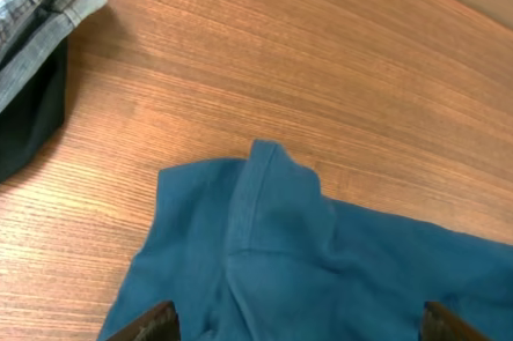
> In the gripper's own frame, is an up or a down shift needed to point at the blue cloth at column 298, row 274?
Down.
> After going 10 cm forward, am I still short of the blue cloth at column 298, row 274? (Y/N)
Y.
